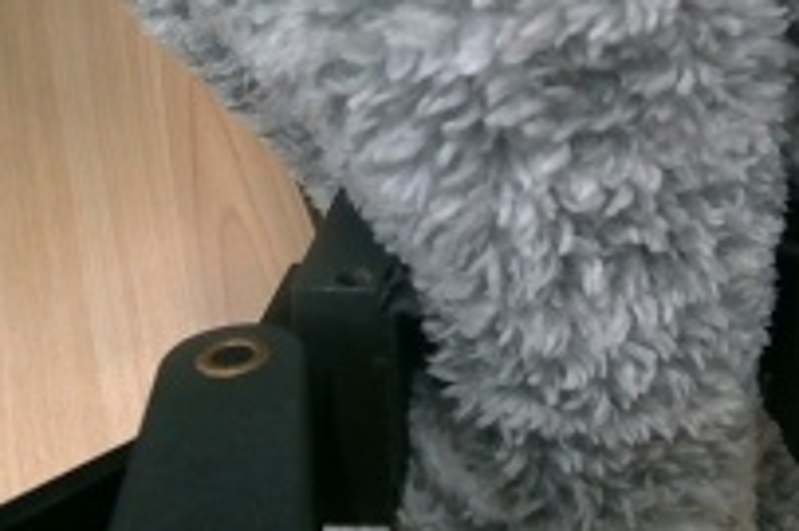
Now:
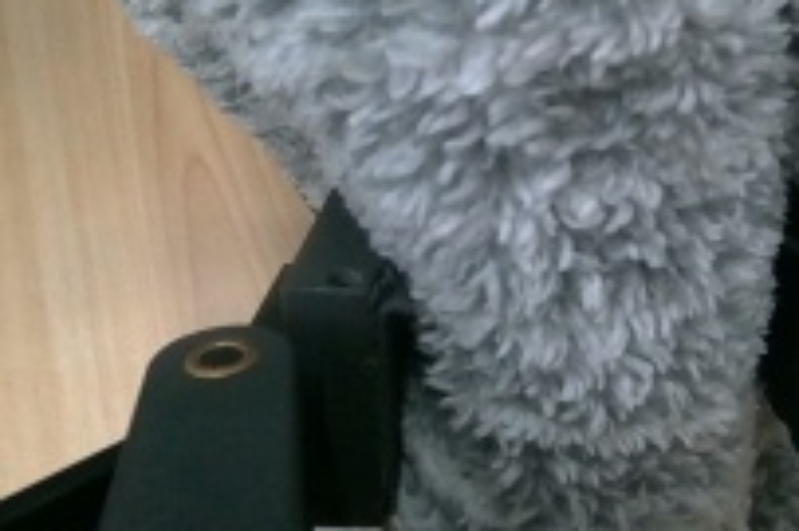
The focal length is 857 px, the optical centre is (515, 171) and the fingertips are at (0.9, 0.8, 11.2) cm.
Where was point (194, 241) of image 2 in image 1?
[230, 290]
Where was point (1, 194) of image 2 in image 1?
[51, 238]
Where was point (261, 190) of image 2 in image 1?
[289, 239]
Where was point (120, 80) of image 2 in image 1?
[160, 135]
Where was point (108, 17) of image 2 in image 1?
[147, 73]
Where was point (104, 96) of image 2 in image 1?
[145, 149]
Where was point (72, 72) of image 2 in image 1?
[116, 126]
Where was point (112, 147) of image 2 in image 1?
[153, 197]
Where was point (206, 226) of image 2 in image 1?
[241, 275]
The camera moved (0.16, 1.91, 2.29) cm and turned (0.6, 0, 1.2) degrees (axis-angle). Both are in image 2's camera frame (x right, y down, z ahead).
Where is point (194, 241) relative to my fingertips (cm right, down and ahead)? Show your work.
In image 1: (230, 290)
Lens distortion: small
With the camera's turn undone = (230, 290) rotated by (-0.6, 0, -1.2) degrees = (232, 305)
Disparity in y = 305 − 241 = 64 px
Pixels from centre = 305 − 171 = 134 px
Depth = (focal length × move down − pixels from centre × move ahead) / disparity = (857 × 1.91 − 134 × 2.29) / 64 = (1636.87 − 306.86) / 64 = 1330.01 / 64 = 20.8 cm
Right of the camera = (x − centre x) × depth / focal length = (194 − 515) × 20.8 / 857 = -7.8 cm
Down from the camera = (y − centre y) × depth / focal length = (241 − 171) × 20.8 / 857 = 1.7 cm
From the fingertips = (right, down, depth) − fingertips = (-7.8, 1.7, 20.8) − (0.9, 0.8, 11.2) = (-8.7, 0.9, 9.6) cm
Between the fingers? no
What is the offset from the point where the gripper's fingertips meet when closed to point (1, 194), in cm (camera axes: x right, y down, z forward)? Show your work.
In image 1: (51, 238)
Lens distortion: small
With the camera's turn undone = (51, 238) rotated by (-0.6, 0, -1.2) degrees = (52, 257)
Disparity in y = 257 − 194 = 63 px
Pixels from centre = 257 − 171 = 86 px
Depth = (focal length × move down − pixels from centre × move ahead) / disparity = (857 × 1.91 − 86 × 2.29) / 63 = (1636.87 − 196.94) / 63 = 1439.93 / 63 = 22.9 cm
Right of the camera = (x − centre x) × depth / focal length = (1 − 515) × 22.9 / 857 = -13.7 cm
Down from the camera = (y − centre y) × depth / focal length = (194 − 171) × 22.9 / 857 = 0.6 cm
From the fingertips = (right, down, depth) − fingertips = (-13.7, 0.6, 22.9) − (0.9, 0.8, 11.2) = (-14.6, -0.2, 11.7) cm
Between the fingers? no
